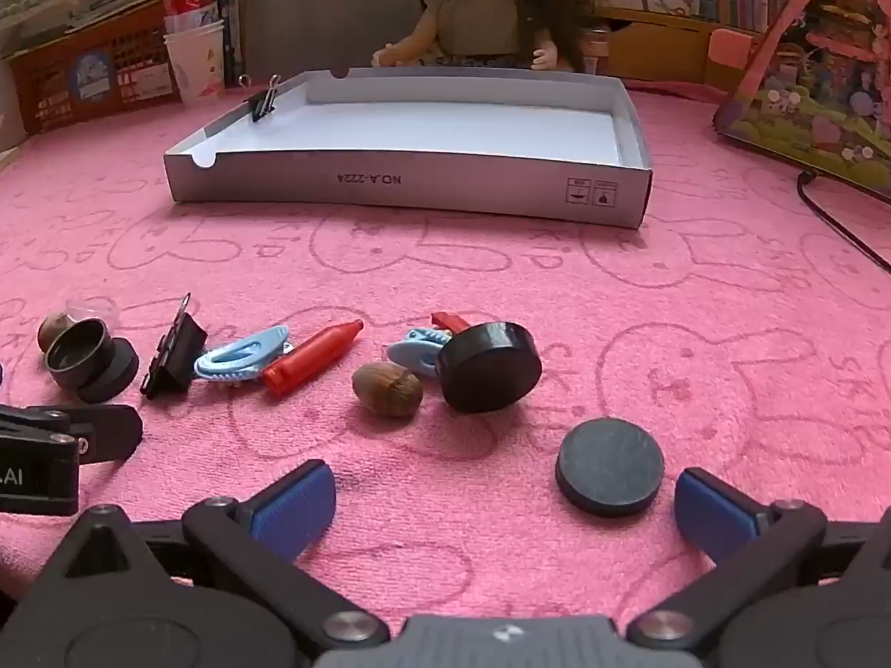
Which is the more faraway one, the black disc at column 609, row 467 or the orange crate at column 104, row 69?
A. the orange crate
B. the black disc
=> A
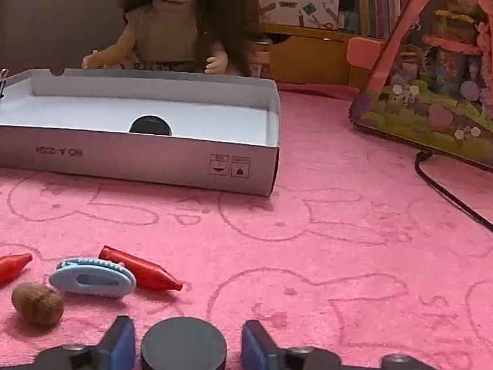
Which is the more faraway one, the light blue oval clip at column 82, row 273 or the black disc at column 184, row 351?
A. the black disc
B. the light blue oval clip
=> B
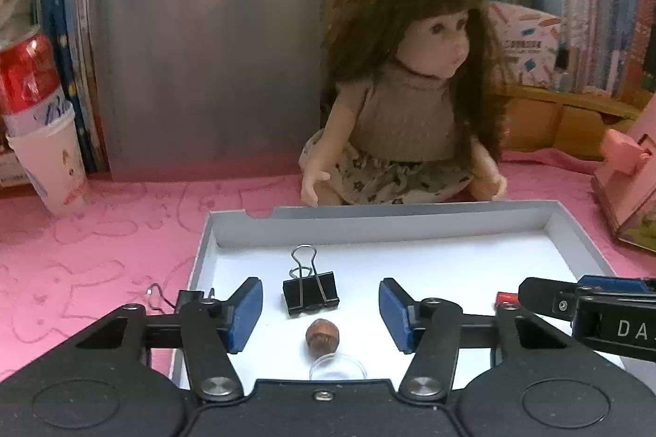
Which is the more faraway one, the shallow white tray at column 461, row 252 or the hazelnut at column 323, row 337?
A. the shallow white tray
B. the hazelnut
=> A
